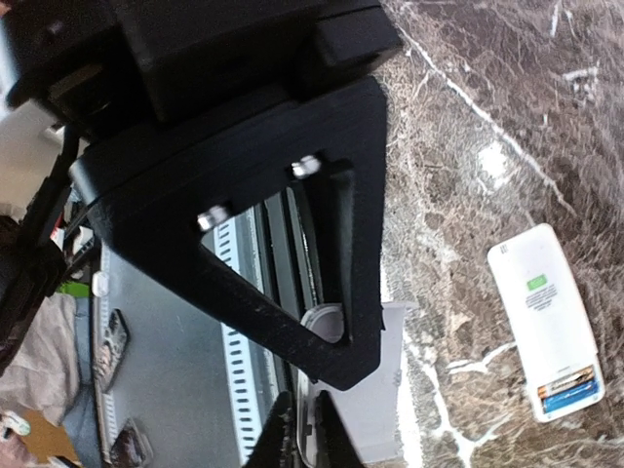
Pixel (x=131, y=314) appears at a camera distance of 50cm.
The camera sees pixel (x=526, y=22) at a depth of 24cm.
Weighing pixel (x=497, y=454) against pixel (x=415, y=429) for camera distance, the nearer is pixel (x=497, y=454).
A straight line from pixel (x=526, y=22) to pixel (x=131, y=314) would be 68cm long.
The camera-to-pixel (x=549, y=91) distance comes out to 22cm.
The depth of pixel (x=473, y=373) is 22cm.
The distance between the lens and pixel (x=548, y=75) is 22cm.
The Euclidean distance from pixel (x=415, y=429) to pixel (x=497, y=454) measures 7cm.
